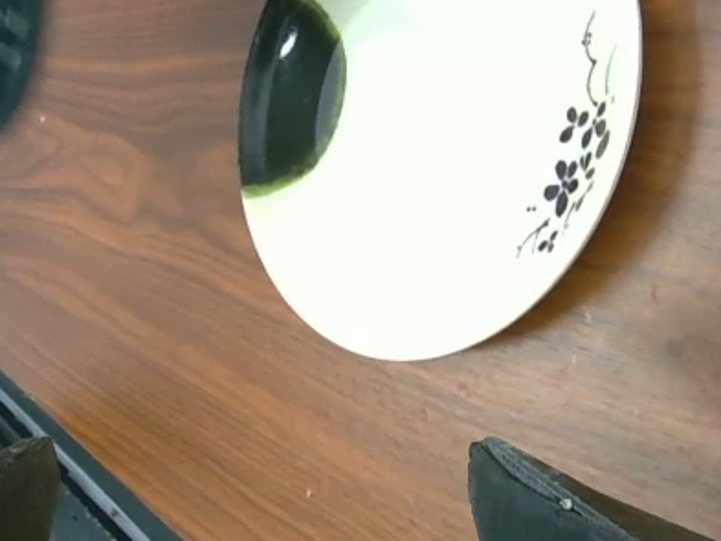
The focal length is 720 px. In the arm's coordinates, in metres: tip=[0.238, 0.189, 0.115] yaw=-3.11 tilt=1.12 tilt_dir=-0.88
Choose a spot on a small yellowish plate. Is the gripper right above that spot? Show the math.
Small yellowish plate: at (454, 149)
Going straight down, the gripper lands at: (532, 403)
Gap right in the picture ≈ -0.025 m
Gap up in the picture ≈ 0.077 m
Picture right, in the arm's axes = (cos(yaw), sin(yaw)) = (cos(-3.11), sin(-3.11)) = (-1.000, -0.032)
Picture up, in the arm's axes = (-sin(yaw), cos(yaw)) = (0.032, -1.000)
Move = gap right * picture right + gap up * picture up = -0.025 * (-1.000, -0.032) + 0.077 * (0.032, -1.000) = (0.027, -0.076) m
New position = tip + move = (0.238, 0.189) + (0.027, -0.076) = (0.265, 0.113) m
Distance to move = sqrt(0.027^2 + (-0.076)^2) = 0.081 m
Lined up (within 0.02 m)? 0.081 >= 0.02, so no
